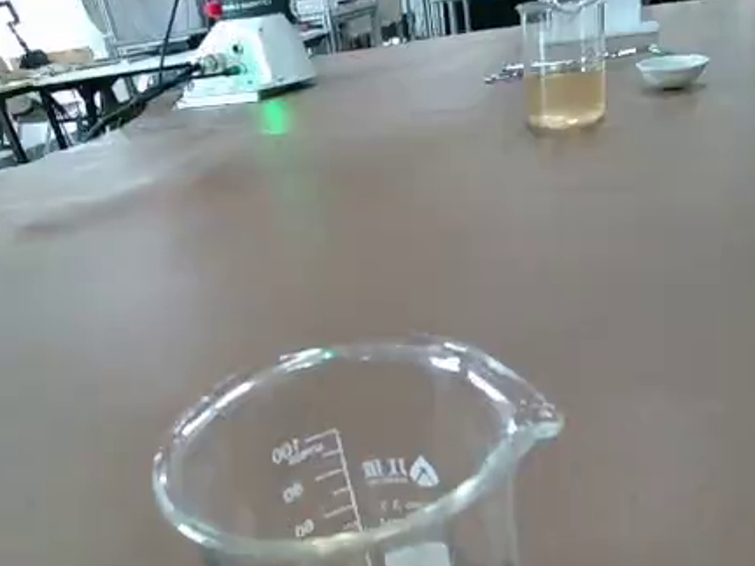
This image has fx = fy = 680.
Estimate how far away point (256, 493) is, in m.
0.13
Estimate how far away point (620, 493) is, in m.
0.19
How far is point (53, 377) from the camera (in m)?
0.30
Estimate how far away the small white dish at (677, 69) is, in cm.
63.7
